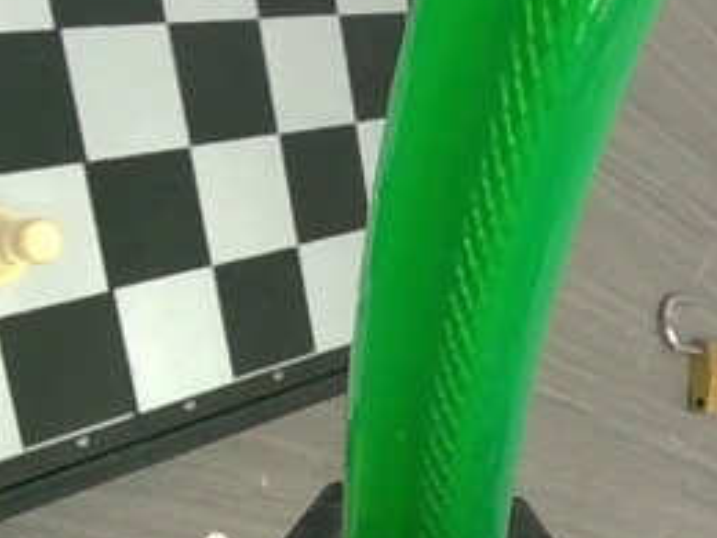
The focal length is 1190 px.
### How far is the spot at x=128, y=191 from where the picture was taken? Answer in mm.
343 mm.

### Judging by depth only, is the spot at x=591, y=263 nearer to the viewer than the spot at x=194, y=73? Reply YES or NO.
NO.

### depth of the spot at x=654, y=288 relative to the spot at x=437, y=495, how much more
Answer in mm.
501 mm.

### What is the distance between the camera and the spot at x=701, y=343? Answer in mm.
611 mm.

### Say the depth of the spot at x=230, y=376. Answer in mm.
366 mm.

